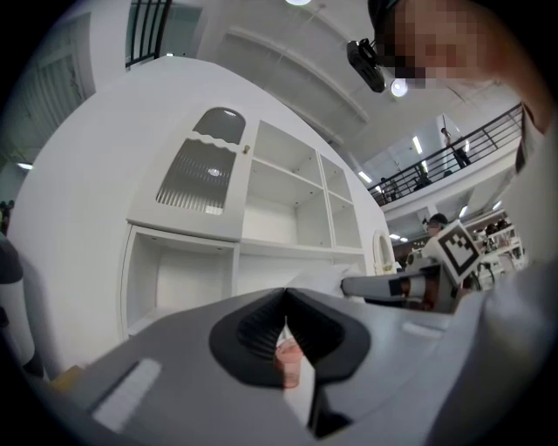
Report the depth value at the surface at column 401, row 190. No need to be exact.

approximately 349 cm

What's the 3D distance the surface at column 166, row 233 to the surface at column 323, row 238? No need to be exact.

approximately 58 cm

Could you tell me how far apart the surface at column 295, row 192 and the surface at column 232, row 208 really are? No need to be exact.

approximately 40 cm

